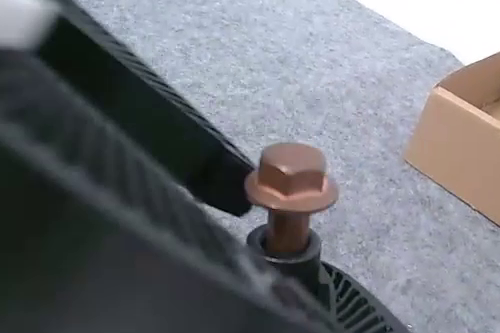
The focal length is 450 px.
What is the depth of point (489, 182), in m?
0.314
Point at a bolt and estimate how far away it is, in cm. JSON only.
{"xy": [290, 183], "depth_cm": 9.1}
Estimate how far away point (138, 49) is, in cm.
40.9
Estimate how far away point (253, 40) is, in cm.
46.1
